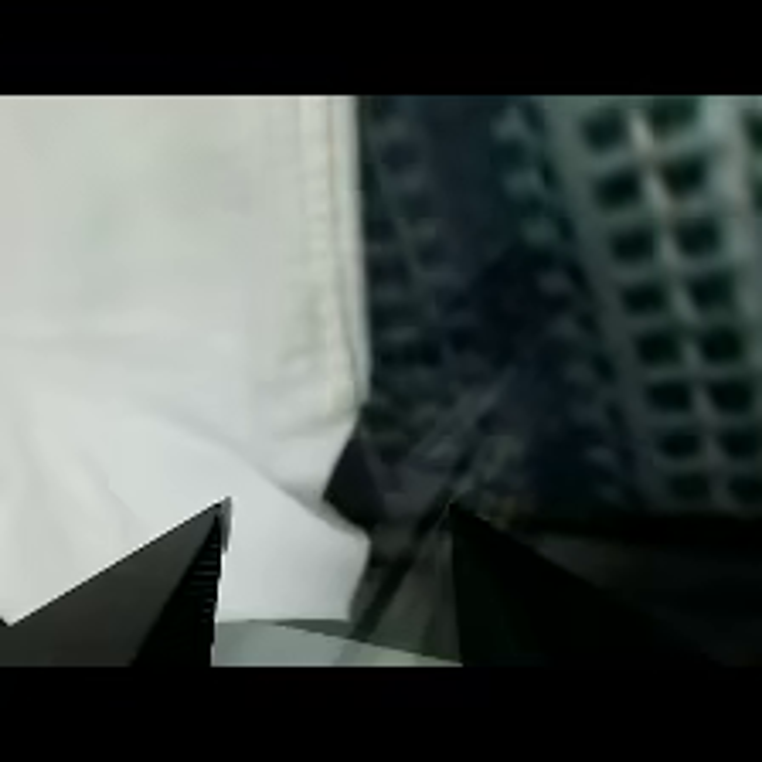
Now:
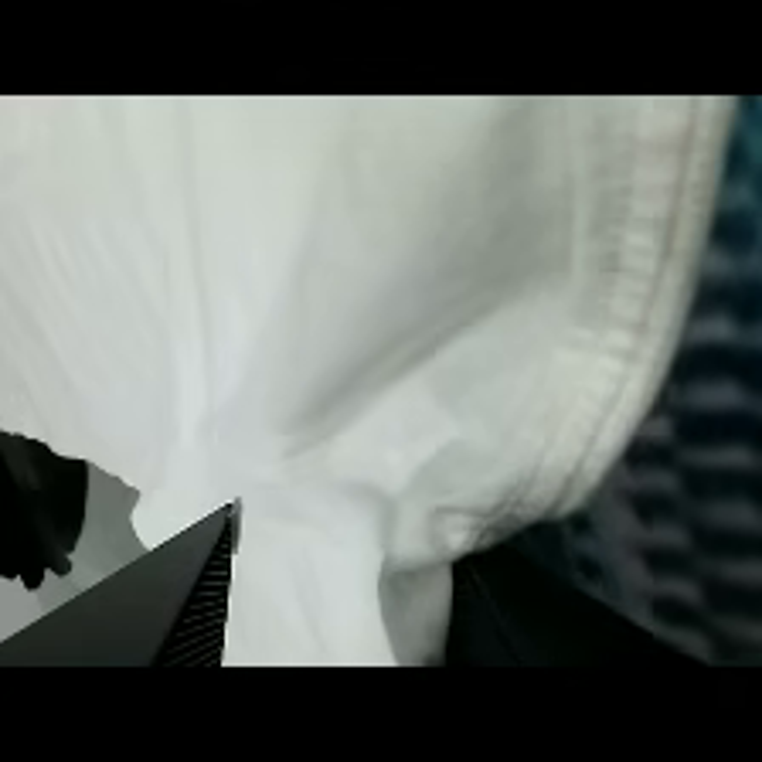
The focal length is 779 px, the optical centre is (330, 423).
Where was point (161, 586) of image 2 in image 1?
on the gripper
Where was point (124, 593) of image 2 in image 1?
on the gripper
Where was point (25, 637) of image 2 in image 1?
on the gripper
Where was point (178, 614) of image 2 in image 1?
on the gripper
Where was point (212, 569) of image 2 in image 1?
on the gripper
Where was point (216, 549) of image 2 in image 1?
on the gripper
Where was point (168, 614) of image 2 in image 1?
on the gripper
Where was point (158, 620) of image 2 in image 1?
on the gripper
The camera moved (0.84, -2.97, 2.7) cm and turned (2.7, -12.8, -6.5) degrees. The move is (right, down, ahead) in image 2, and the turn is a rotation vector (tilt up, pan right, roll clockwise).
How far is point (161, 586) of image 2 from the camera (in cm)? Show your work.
Match in image 1: it moves with the camera, so can't triangulate
Depth: about 14.4 cm
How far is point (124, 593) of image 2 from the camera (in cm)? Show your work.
Match in image 1: it moves with the camera, so can't triangulate
Depth: about 14.0 cm
